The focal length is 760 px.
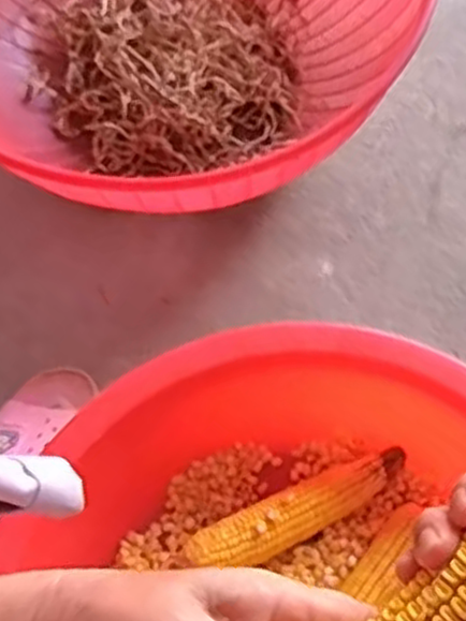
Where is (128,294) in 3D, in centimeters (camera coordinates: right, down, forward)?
(-11.5, -1.5, 88.2)

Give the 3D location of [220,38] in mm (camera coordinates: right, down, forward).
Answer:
(-11, -323, 959)

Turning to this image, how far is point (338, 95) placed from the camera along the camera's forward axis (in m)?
0.962

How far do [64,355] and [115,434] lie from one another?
205mm

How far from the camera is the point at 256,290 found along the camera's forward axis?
0.889 meters

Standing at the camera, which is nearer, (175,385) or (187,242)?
(175,385)

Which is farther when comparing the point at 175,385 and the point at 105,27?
the point at 105,27

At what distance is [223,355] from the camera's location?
679mm

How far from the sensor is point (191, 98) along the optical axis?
3.051 ft

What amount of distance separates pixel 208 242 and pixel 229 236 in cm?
2.6

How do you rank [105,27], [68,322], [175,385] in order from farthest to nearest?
[105,27] > [68,322] > [175,385]

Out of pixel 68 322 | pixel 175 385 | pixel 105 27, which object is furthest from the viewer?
pixel 105 27

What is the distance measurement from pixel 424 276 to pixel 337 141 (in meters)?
0.191

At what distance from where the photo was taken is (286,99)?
3.190ft

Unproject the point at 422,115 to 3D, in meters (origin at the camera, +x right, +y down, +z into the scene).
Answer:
(0.246, -0.249, 0.993)

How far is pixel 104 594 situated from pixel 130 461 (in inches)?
17.48

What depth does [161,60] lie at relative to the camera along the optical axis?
3.094 ft

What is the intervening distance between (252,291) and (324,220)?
12.5 centimetres

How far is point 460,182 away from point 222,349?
0.426 meters

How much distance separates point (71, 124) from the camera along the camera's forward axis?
97.6 cm

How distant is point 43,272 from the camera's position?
890 mm

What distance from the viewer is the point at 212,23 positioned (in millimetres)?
965
